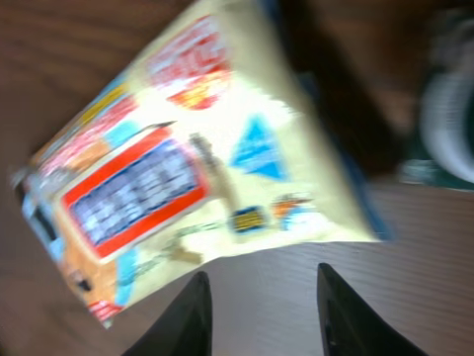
What's the sideways correction so the jaws line up with the snack bag near (190, 174)? No need to be exact. Tell me briefly.

About 0.03 m to the left, I think.

Along the approach axis only, how far from the fingertips to the snack bag near (190, 174)? No need to be exact. Tell me briefly.

Around 0.07 m forward.

